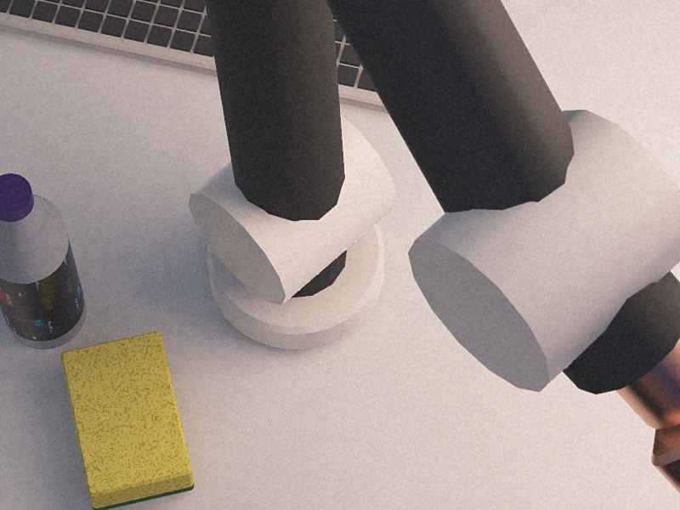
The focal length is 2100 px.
- Length of the straight line joining pixel (417,17) and pixel (391,172)?
(1) 21 centimetres (2) 60 centimetres (3) 12 centimetres (4) 35 centimetres
- 2
- I'd like the distance from the camera to the sponge at pixel (127,421).
(1) 149 centimetres (2) 43 centimetres (3) 80 centimetres
- 1
- How far off is pixel (164,376) from whoever took this picture?
(1) 150 centimetres (2) 85 centimetres
- 1
- Camera-to-bottle at pixel (36,269) range?
(1) 95 centimetres (2) 144 centimetres (3) 41 centimetres (4) 62 centimetres
- 2
